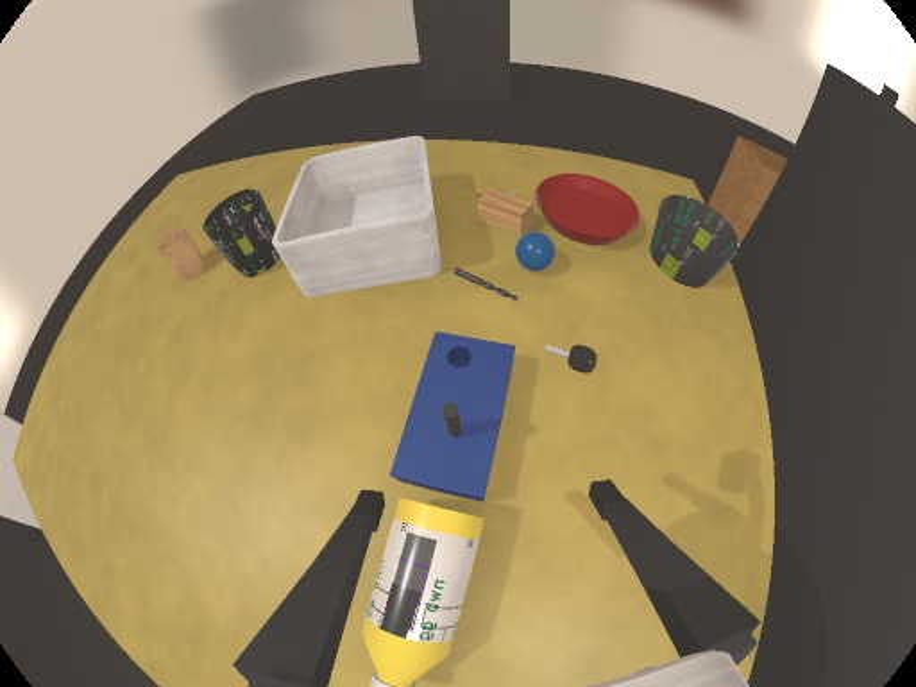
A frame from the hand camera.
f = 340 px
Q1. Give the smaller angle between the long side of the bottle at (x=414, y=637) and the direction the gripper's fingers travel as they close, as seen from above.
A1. 75°.

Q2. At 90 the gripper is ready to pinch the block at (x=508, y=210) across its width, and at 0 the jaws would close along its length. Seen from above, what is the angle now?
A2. 36°.

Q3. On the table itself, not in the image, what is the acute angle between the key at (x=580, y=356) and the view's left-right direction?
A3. 22°.

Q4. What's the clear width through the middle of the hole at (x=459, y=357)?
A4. 20 mm.

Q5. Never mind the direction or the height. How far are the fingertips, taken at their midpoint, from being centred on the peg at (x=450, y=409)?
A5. 61 mm.

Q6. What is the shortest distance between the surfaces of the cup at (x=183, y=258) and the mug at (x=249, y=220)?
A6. 48 mm.

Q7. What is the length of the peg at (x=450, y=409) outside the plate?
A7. 47 mm.

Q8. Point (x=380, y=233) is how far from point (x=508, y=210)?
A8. 155 mm.

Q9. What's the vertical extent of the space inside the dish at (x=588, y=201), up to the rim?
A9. 19 mm.

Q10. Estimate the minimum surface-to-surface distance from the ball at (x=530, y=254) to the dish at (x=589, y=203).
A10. 32 mm.

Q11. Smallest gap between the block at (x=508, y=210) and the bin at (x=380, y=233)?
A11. 53 mm.

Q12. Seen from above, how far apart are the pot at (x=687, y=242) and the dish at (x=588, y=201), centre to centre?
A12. 140 mm.

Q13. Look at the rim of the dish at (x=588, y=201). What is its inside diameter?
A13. 135 mm.

